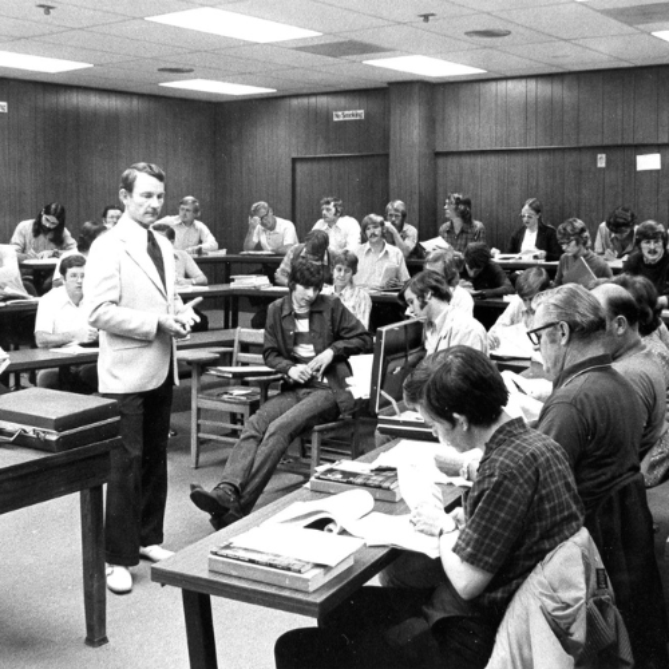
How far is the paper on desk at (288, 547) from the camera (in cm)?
225.8
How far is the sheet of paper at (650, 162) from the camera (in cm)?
1103.9
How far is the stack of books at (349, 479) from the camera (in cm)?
281.6
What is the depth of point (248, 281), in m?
9.070
